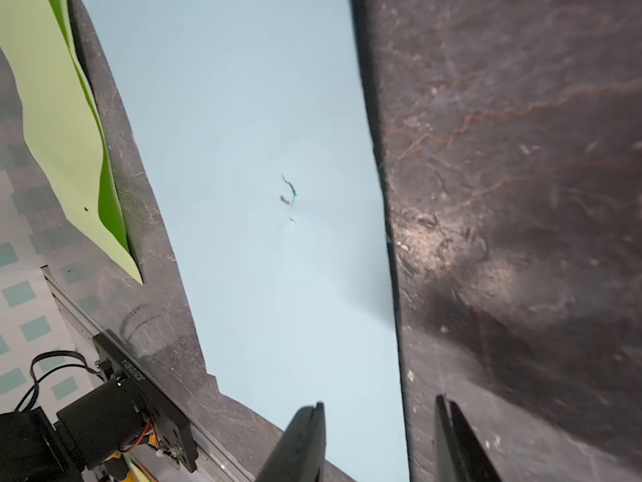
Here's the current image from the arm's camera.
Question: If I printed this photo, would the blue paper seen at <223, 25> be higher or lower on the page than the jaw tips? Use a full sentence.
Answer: The blue paper seen at <223, 25> is higher in the photo.

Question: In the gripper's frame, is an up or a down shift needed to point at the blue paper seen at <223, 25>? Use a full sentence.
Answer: For pointing at the blue paper seen at <223, 25>, the required vertical shift in gripper coordinates is up.

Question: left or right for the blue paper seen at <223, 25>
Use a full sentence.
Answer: To bring the tool in line with the blue paper seen at <223, 25>, nudge it left.

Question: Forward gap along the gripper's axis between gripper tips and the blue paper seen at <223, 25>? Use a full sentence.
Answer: The along-axis distance from the fingertips to the blue paper seen at <223, 25> works out to 6.8cm.

